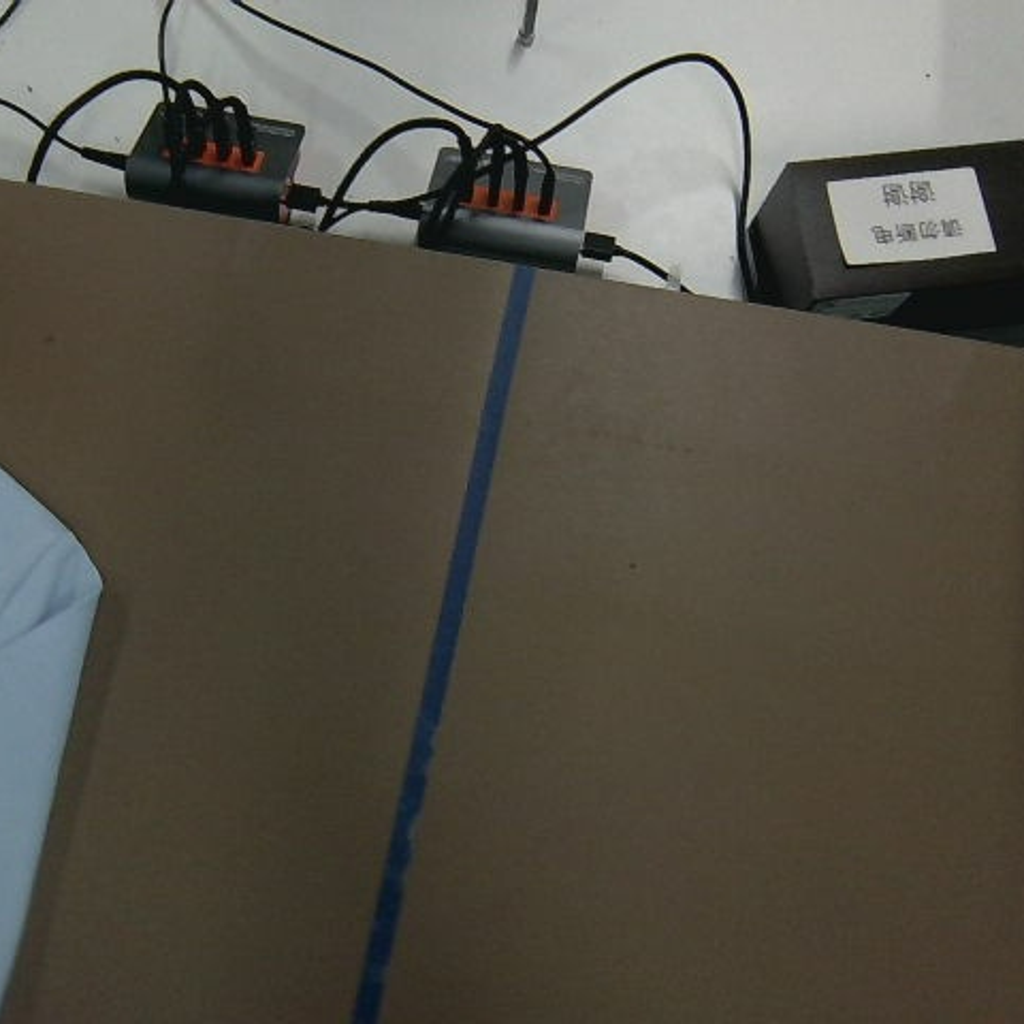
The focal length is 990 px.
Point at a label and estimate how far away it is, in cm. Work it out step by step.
Location: (916, 214)
Edge pixels: (836, 226), (984, 208)
Size in the image = √((984 - 836)² + (226 - 208)²) = 149 px
Physical size ≈ 8.0 cm
Distance from the camera = focal length · physical size / size in the image = 990 · 8.0 / 149 = 53.2 cm
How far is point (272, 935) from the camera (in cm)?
41.0
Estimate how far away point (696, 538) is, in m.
0.446
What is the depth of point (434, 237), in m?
0.533
